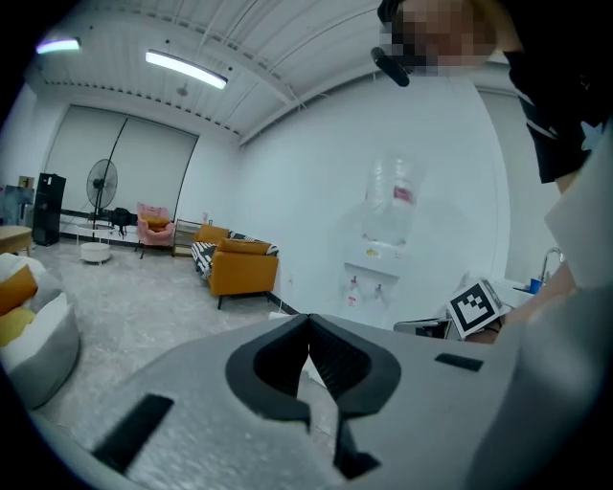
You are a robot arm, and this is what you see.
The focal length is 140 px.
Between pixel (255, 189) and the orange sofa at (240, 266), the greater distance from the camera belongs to pixel (255, 189).
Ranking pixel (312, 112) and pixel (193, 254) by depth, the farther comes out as pixel (193, 254).
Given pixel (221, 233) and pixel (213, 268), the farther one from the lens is pixel (221, 233).
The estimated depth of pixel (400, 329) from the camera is 0.21 m.
